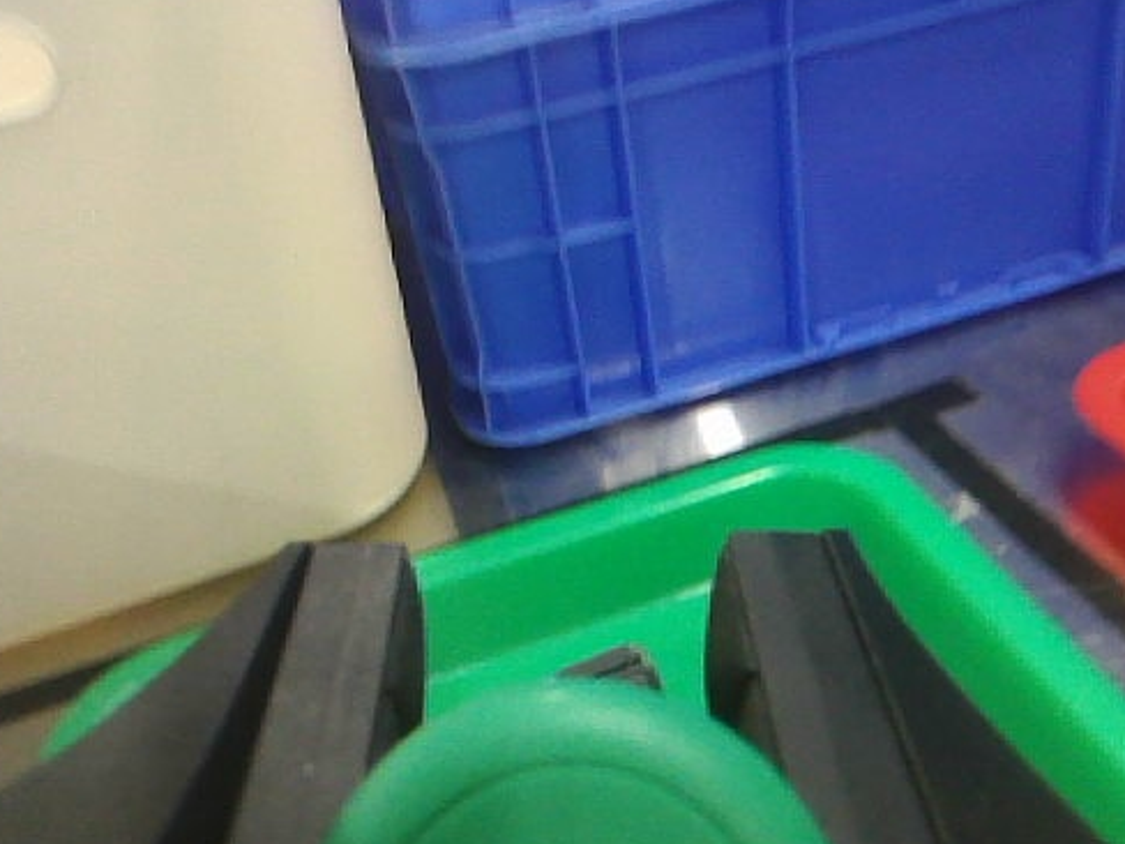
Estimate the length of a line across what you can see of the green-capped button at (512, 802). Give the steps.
Physical size ≈ 3.0 cm
Endpoints: (351, 802), (801, 802)
Size in pixels = 801 - 351 = 450 px
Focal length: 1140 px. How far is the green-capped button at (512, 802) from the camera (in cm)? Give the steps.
Depth = focal length · physical size / size in pixels = 1140 · 3.0 / 450 = 7.6 cm
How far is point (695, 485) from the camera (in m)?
0.365
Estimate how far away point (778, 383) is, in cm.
46.0
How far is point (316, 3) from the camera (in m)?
0.337
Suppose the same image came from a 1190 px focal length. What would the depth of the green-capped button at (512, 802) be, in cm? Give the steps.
Depth = focal length · physical size / size in pixels = 1190 · 3.0 / 450 = 7.9 cm
